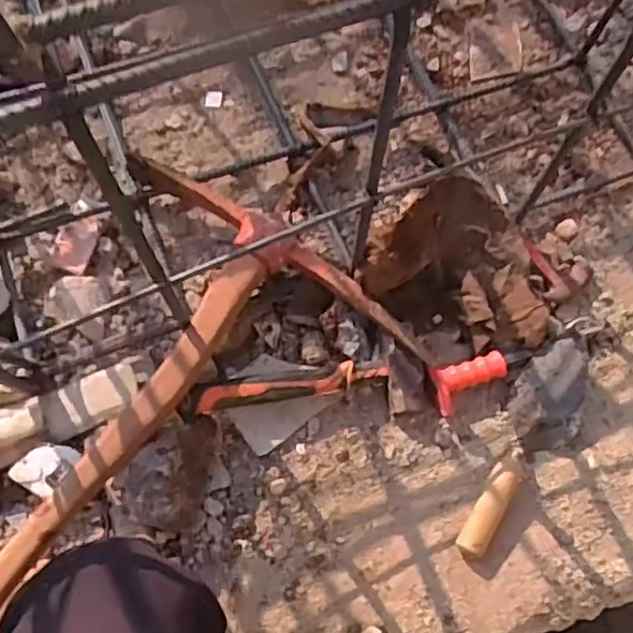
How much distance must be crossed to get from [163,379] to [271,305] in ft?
0.59

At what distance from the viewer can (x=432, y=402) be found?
31.30 inches

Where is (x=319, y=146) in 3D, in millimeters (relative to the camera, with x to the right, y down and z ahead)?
(4, -227, 867)

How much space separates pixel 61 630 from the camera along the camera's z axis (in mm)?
375

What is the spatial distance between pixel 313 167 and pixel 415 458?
1.328ft

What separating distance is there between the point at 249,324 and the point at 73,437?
0.25 metres

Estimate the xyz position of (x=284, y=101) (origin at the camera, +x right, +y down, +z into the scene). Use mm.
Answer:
(-46, -313, 946)

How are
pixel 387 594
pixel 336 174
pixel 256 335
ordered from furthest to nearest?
pixel 336 174 → pixel 256 335 → pixel 387 594

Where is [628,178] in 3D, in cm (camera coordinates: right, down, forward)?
(41.7, -18.4, 86.9)

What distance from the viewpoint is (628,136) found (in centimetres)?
88.9

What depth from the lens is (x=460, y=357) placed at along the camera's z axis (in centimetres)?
81.7

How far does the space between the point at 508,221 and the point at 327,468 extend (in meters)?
0.38

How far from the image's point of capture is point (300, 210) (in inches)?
34.64

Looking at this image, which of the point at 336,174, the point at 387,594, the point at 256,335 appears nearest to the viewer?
the point at 387,594

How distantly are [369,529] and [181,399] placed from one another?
0.864ft

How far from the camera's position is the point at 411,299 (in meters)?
0.82

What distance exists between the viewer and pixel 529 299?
77.8 centimetres

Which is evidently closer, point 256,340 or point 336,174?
point 256,340

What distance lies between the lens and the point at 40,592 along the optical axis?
0.41 meters

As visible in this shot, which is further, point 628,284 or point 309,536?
point 628,284

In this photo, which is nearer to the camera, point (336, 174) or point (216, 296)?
point (216, 296)

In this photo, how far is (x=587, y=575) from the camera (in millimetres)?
718

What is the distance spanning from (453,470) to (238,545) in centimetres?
26.8
